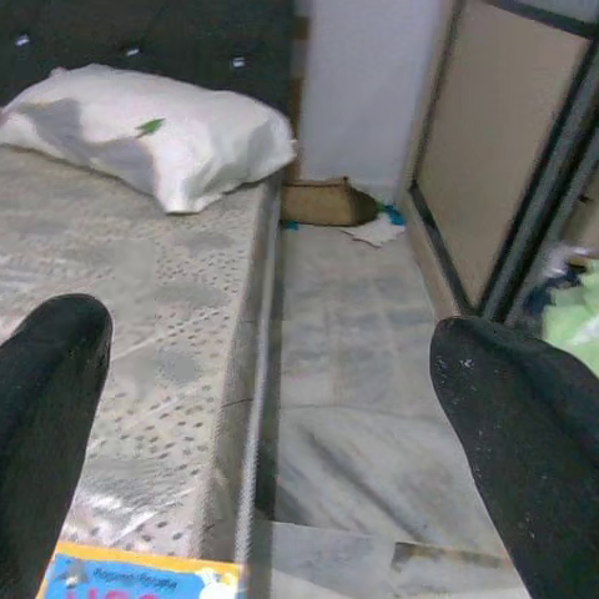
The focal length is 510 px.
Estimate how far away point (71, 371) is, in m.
0.081
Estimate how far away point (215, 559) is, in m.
0.446
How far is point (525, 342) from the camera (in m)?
0.083
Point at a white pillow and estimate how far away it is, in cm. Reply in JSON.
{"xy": [182, 142], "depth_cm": 92.7}
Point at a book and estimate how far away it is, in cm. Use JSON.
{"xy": [82, 573], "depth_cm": 39.9}
